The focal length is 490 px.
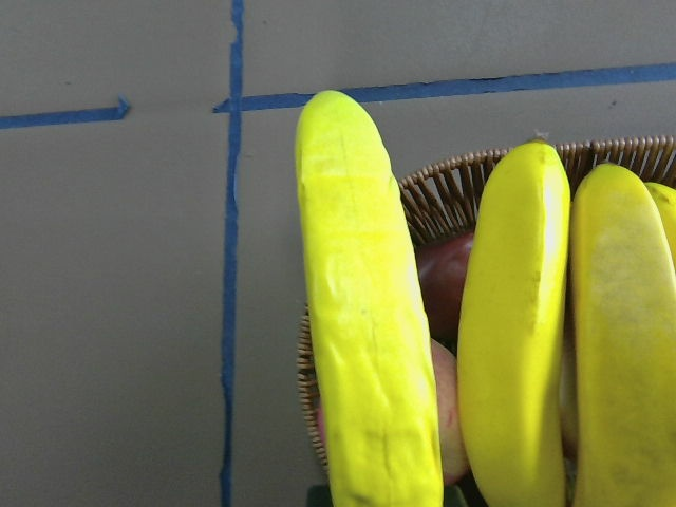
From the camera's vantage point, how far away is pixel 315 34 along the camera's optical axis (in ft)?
1.11

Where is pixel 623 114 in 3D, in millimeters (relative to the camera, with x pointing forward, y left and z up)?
(289, -169, 82)

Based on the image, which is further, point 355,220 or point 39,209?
point 39,209

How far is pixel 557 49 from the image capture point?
0.984ft

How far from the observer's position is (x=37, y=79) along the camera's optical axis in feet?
1.28

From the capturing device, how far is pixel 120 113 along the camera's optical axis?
370 millimetres

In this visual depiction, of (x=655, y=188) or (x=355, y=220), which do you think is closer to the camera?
(x=355, y=220)

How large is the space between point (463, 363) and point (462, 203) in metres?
0.11

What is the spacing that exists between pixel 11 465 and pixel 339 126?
39.5 centimetres

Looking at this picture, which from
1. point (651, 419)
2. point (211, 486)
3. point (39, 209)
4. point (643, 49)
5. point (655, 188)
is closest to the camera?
point (651, 419)

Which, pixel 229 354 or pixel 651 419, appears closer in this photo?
pixel 651 419

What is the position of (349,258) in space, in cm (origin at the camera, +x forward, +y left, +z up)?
(12.7, -0.3, -0.2)

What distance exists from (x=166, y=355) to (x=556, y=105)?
309 millimetres

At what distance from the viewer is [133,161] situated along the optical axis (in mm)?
365

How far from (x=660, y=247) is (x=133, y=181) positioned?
333 millimetres

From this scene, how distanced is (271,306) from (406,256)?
215mm

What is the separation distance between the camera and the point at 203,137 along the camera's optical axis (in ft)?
1.16

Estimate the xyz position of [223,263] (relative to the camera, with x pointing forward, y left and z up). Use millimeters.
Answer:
(344, 82, -8)

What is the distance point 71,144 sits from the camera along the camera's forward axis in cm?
37.9

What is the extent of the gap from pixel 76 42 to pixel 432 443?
0.41 m

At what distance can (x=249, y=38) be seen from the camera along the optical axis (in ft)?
1.14

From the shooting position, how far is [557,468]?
0.650ft

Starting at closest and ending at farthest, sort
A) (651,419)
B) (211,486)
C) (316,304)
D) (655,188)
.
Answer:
1. (316,304)
2. (651,419)
3. (655,188)
4. (211,486)
